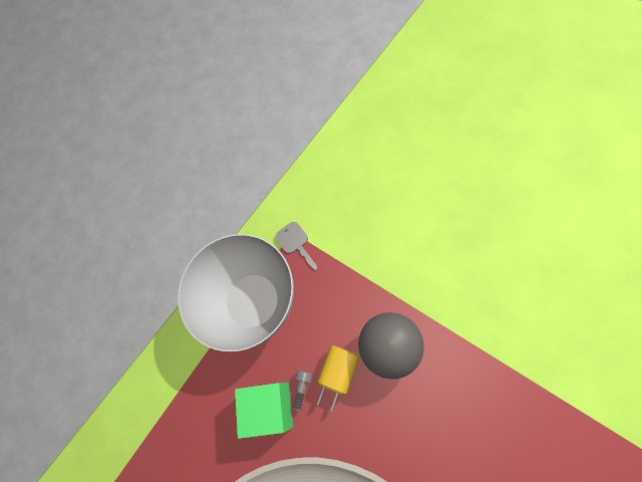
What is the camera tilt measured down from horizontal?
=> ~70°
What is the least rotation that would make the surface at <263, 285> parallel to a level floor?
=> ~0°
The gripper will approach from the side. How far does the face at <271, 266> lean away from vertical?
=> ~35°
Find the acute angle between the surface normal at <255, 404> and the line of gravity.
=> ~0°
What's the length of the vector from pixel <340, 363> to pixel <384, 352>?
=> ~2 in
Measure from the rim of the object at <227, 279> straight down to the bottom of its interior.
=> ~2 in
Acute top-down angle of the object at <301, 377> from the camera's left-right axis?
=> ~78°
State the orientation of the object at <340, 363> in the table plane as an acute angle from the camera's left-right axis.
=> ~69°
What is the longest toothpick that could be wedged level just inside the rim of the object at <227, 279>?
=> ~4 in
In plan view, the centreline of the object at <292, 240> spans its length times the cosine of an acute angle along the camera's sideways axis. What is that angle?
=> ~54°
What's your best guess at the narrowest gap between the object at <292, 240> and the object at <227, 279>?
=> ~1 in
